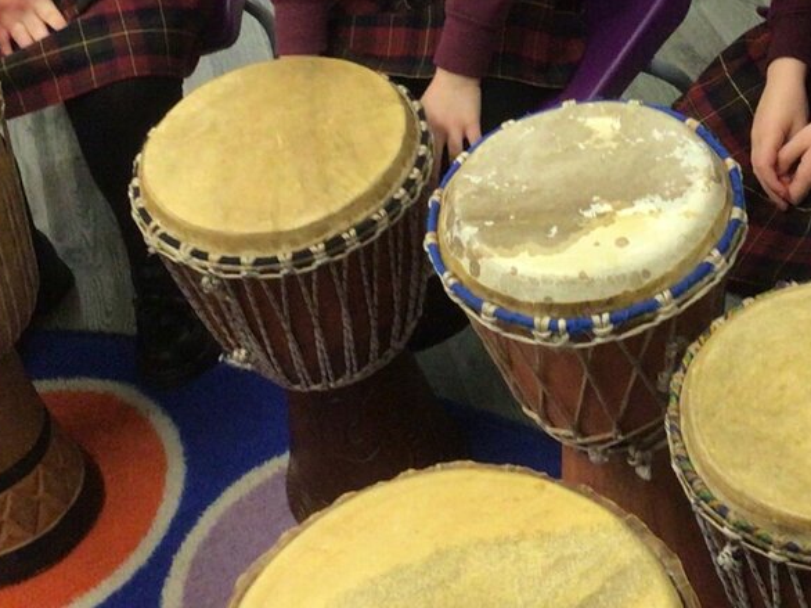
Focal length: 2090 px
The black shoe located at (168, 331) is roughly 0.07 metres across.
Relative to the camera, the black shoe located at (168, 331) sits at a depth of 2.26 metres.
